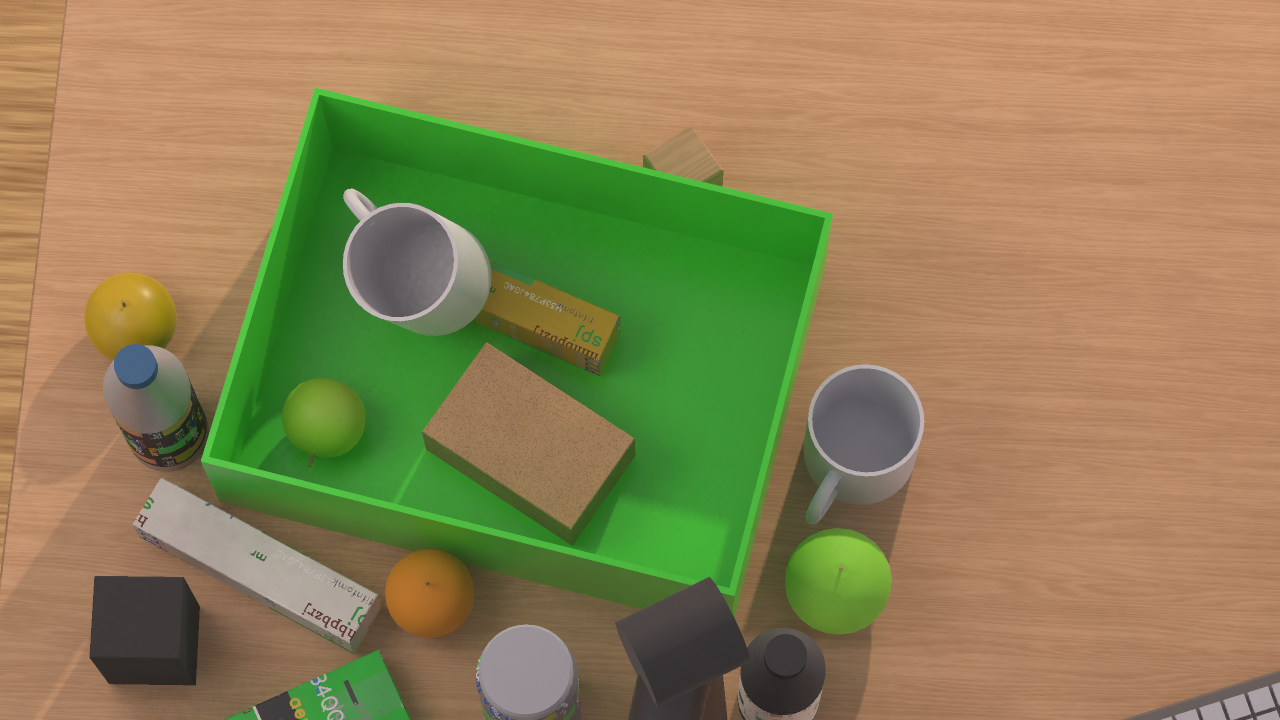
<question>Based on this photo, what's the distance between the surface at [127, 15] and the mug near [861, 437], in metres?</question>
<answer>0.67m</answer>
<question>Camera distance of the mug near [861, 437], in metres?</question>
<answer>2.71m</answer>
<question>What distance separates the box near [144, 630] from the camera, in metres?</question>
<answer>2.58m</answer>
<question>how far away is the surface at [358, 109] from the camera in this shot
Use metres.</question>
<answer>2.68m</answer>
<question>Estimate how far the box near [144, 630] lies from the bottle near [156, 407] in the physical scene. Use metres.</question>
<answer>0.16m</answer>
